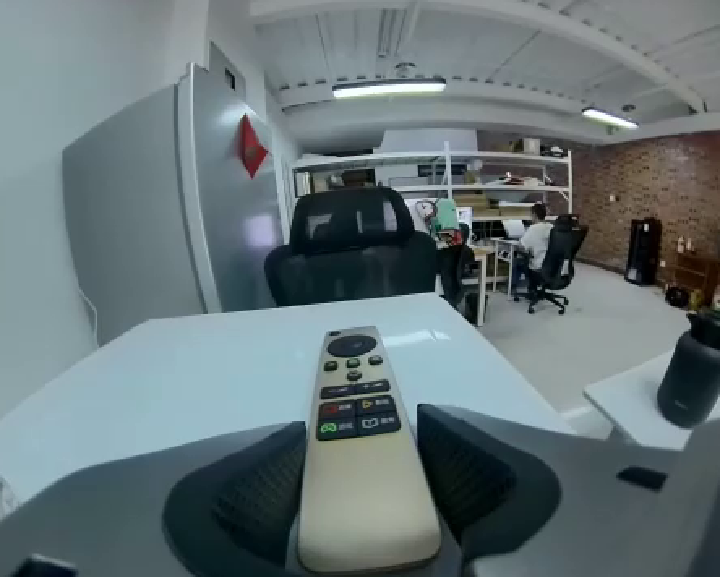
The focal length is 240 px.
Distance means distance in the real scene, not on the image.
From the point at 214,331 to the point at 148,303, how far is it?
456 mm

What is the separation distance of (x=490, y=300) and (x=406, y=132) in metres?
2.723

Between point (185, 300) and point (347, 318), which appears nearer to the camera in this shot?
point (347, 318)

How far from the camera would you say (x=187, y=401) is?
13.7 cm

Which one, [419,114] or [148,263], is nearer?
[148,263]

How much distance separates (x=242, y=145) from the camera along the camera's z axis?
60.2 cm

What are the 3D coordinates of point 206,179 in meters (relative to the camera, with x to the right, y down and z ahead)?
(-0.334, -0.240, 0.457)

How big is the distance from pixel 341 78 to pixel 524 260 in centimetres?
311.5

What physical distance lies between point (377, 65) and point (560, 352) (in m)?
3.443

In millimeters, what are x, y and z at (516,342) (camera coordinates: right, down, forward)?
(1396, 482, 1934)

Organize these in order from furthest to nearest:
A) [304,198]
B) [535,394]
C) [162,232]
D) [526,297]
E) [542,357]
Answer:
1. [526,297]
2. [542,357]
3. [304,198]
4. [162,232]
5. [535,394]

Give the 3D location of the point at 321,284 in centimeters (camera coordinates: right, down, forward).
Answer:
(-10.9, -1.2, 69.5)

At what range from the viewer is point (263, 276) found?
0.734 m

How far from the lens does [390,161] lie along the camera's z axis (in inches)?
116.86

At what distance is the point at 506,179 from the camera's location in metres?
2.948

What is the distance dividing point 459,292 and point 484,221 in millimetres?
1719

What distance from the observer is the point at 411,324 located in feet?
0.749

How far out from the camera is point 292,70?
6.953 ft

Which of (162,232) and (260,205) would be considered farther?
(260,205)

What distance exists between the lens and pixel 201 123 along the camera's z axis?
0.421 meters

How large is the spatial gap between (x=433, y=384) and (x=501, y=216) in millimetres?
3446

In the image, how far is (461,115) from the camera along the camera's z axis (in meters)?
2.910

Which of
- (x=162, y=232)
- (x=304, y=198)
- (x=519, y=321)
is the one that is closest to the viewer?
(x=162, y=232)
